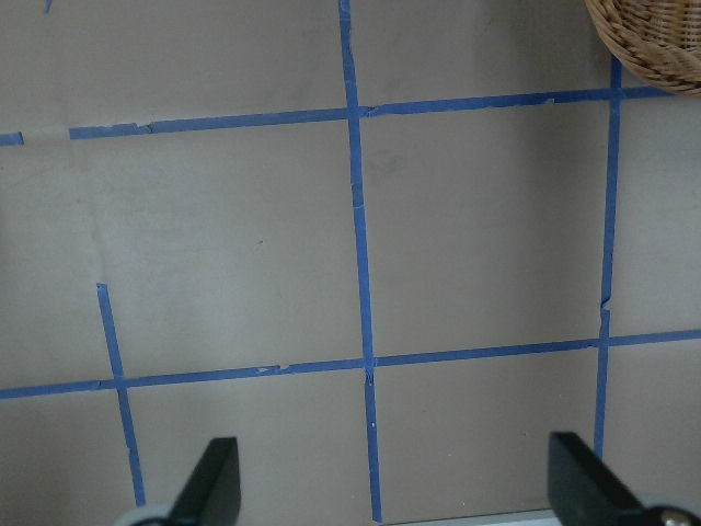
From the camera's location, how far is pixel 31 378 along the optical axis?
1.634 feet

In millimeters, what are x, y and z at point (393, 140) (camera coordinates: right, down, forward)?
(37, -110, 459)

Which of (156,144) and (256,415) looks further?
(256,415)

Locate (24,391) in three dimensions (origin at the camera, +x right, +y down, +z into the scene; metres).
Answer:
(-0.324, 0.127, 0.501)

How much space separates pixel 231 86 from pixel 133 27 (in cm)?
9.3

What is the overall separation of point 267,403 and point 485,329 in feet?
0.758

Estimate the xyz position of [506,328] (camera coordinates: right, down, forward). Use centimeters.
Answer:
(15.3, 6.5, 50.7)

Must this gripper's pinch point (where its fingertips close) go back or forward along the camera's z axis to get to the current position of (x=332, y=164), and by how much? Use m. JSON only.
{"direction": "forward", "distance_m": 0.302}

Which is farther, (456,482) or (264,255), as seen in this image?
(456,482)

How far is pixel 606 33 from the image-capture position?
1.254 ft

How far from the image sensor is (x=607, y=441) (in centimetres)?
54.2

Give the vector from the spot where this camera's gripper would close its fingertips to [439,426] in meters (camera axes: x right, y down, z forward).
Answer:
(0.079, 0.113, 0.369)

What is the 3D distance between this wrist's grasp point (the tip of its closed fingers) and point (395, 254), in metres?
0.332

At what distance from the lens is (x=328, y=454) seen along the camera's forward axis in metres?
0.532

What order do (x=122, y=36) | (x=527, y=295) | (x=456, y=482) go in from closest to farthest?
(x=122, y=36)
(x=527, y=295)
(x=456, y=482)

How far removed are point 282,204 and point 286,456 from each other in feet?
0.861

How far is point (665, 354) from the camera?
521 mm

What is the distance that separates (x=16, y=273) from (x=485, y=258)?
0.441 m

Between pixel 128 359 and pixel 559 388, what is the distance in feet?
1.424

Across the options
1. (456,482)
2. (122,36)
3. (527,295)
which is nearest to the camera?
(122,36)

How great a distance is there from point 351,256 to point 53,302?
0.936 feet

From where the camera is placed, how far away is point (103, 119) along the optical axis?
0.445 metres

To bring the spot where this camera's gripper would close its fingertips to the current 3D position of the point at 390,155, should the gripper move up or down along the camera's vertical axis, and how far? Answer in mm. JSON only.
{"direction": "up", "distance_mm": 156}

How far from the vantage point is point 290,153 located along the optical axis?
458 mm

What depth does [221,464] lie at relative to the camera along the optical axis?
129 millimetres

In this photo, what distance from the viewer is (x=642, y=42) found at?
0.428 meters
